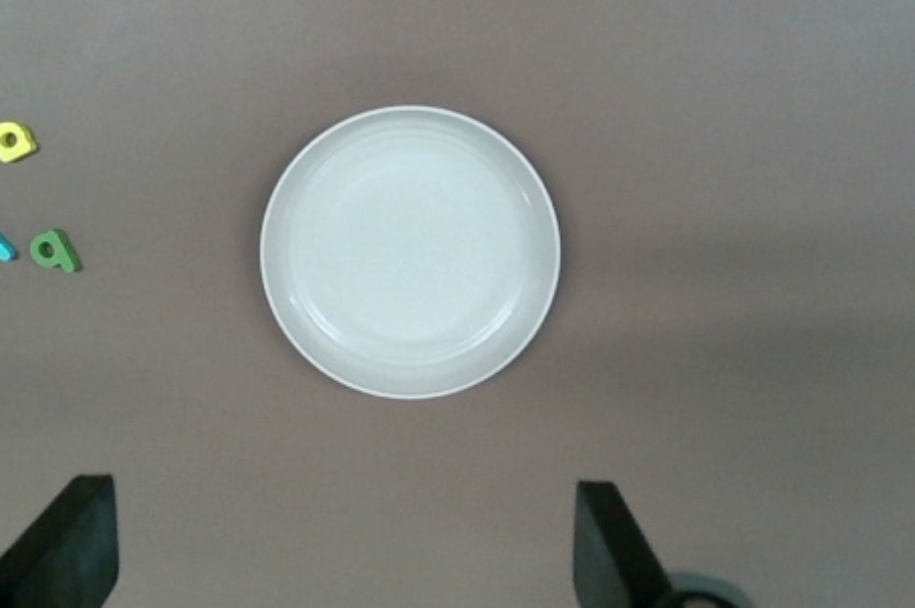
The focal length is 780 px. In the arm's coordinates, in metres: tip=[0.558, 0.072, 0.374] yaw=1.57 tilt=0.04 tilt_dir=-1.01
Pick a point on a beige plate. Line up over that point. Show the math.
Beige plate: pixel (412, 248)
Where the gripper would land: (402, 226)
Gap right in the image ≈ 0.006 m
Gap up in the image ≈ -0.015 m
Image right, in the arm's axes = (cos(yaw), sin(yaw)) = (cos(1.57), sin(1.57)) = (0.001, 1.000)
Image up, in the arm's axes = (-sin(yaw), cos(yaw)) = (-1.000, 0.001)
Move = gap right * image right + gap up * image up = 0.006 * (0.001, 1.000) + (-0.015) * (-1.000, 0.001) = (0.015, 0.006) m
Goal = tip + move = (0.558, 0.072) + (0.015, 0.006) = (0.573, 0.078) m
Length of the move = sqrt(0.015^2 + 0.006^2) = 0.016 m
Lined up before the move (within 0.02 m)? 0.016 < 0.02, so yes
